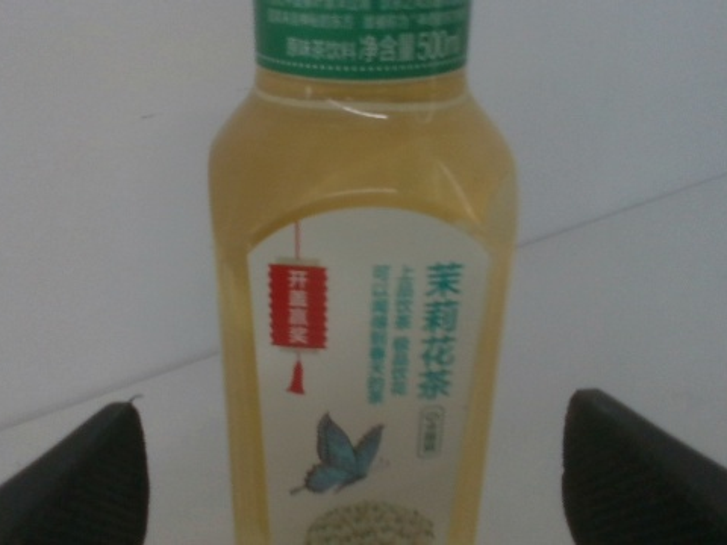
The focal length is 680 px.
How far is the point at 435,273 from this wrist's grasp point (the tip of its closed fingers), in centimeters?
3.5

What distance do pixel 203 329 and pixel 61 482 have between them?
0.235 metres

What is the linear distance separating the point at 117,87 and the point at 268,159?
0.075 metres

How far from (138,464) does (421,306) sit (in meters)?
0.056

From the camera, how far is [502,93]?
374 millimetres

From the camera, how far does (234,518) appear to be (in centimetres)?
24.2

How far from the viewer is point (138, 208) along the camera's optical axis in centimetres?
27.5

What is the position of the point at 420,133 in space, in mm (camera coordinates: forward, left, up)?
(356, -29, 72)

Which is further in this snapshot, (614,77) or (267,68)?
(614,77)

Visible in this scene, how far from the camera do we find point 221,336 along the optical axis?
323 mm

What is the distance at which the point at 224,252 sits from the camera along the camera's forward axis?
12.14 inches

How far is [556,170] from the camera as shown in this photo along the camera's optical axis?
0.427m

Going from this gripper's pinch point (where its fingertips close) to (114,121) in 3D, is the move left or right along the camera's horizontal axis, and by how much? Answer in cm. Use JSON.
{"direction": "left", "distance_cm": 9.1}

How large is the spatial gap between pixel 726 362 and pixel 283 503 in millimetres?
255

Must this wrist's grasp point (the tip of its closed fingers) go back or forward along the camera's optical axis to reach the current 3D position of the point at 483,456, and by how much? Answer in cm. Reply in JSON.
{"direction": "forward", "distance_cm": 15.5}

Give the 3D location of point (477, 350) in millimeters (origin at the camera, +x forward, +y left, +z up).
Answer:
(335, -55, -38)

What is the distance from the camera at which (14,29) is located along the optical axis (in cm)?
22.2

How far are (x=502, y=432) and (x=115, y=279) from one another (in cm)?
17.1

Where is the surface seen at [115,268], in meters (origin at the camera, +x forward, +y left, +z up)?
(0.279, 0.102, 0.002)

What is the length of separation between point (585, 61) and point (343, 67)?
0.536 ft

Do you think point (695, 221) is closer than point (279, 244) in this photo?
No

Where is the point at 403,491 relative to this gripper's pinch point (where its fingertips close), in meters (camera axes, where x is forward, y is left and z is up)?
(0.027, -0.011, -0.015)

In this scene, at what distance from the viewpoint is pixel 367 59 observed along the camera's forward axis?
0.320 meters

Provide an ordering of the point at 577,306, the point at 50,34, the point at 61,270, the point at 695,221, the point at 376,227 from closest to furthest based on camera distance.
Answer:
the point at 376,227 < the point at 50,34 < the point at 61,270 < the point at 577,306 < the point at 695,221

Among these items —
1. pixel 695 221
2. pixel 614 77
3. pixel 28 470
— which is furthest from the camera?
pixel 695 221

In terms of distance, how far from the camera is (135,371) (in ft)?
1.001

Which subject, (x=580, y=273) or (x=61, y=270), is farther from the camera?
(x=580, y=273)
